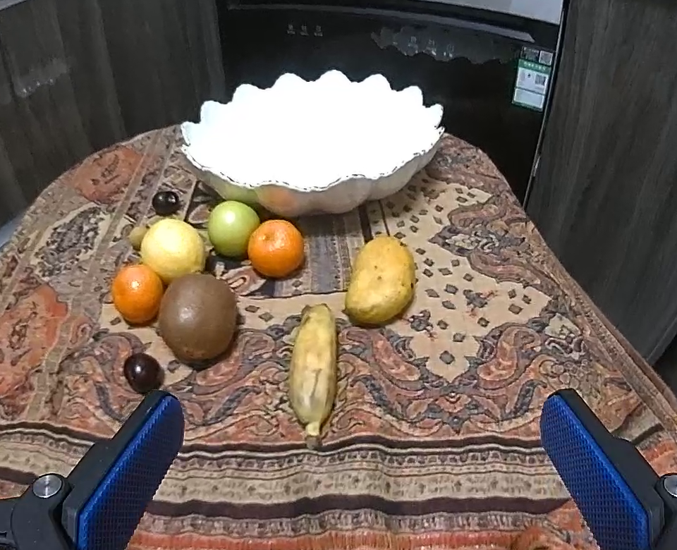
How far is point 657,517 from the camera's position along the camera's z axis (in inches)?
2.10

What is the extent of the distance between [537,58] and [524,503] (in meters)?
0.51

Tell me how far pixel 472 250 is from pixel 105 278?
34.3 cm

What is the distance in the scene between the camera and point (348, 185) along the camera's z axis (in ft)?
1.16

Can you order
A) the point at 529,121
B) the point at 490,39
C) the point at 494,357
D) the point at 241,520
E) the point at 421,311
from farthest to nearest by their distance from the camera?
1. the point at 529,121
2. the point at 490,39
3. the point at 421,311
4. the point at 494,357
5. the point at 241,520

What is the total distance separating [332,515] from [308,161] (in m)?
0.39

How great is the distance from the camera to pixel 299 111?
54.0 cm

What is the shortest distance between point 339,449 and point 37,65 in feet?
2.14

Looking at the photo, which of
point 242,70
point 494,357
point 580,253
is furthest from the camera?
point 242,70

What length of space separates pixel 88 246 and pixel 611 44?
649 millimetres

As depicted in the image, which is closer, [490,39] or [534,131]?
[490,39]

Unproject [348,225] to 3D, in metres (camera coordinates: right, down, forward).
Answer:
(0.009, -0.047, 0.414)

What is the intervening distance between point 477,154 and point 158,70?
0.58 metres

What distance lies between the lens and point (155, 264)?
0.34m

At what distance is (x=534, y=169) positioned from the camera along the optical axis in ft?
1.89

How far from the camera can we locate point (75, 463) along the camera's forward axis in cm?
23.4

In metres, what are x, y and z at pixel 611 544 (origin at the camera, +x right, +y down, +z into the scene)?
(0.054, 0.055, 0.062)

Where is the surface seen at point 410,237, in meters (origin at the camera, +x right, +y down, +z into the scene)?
(0.067, -0.034, 0.398)

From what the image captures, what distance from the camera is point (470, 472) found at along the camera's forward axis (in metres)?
0.23

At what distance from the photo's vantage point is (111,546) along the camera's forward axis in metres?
0.07

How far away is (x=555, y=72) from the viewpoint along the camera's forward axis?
1.549ft

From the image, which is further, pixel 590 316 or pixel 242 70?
pixel 242 70

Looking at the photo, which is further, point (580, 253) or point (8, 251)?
point (580, 253)
